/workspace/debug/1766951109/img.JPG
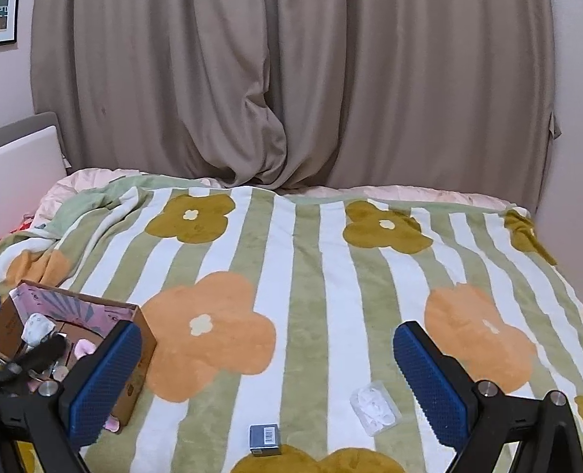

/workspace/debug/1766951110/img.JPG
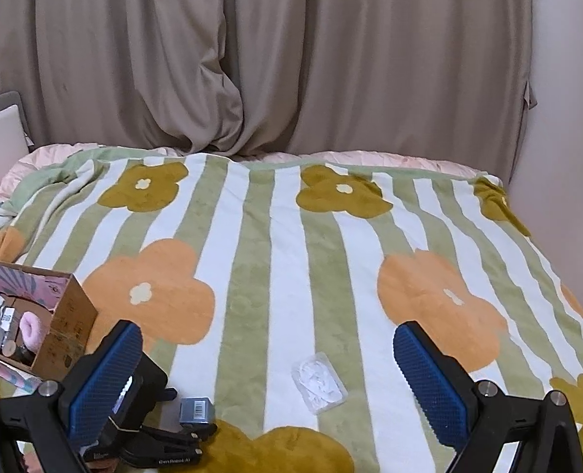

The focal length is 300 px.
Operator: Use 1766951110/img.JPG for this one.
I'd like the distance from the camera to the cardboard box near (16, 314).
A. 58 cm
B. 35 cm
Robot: B.
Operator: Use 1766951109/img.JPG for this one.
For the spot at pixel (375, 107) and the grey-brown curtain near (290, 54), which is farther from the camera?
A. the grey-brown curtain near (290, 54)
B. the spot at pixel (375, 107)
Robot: B.
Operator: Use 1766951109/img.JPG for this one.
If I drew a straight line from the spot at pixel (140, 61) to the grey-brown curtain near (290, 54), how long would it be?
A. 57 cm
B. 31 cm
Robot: A.
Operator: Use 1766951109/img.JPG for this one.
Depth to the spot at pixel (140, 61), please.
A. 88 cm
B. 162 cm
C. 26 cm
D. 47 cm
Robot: A.
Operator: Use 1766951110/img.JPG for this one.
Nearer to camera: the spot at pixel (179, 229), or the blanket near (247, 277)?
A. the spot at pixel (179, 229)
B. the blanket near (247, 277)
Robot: B.
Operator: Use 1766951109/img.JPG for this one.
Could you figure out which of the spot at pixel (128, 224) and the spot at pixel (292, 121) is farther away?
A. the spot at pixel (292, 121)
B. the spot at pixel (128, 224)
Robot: A.
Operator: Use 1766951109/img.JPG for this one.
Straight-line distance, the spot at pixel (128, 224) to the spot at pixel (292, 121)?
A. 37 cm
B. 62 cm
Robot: B.
